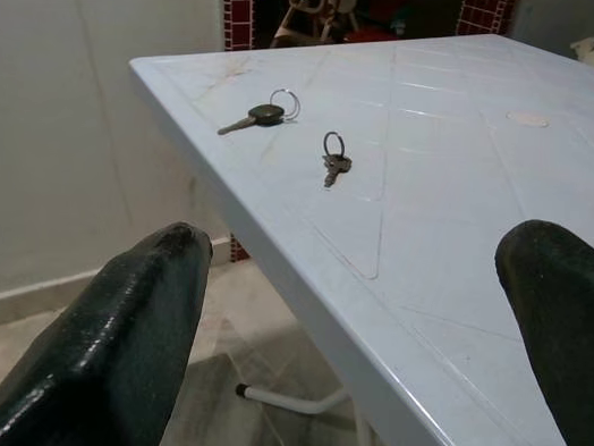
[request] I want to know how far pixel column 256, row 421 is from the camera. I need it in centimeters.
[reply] Roughly 96.8 centimetres.
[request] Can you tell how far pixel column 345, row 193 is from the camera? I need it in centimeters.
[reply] Roughly 36.4 centimetres.
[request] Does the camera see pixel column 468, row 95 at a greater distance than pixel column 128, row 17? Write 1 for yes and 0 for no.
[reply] 0
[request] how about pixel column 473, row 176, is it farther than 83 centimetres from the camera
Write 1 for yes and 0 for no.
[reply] 0
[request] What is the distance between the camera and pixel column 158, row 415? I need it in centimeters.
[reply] Roughly 7.7 centimetres.
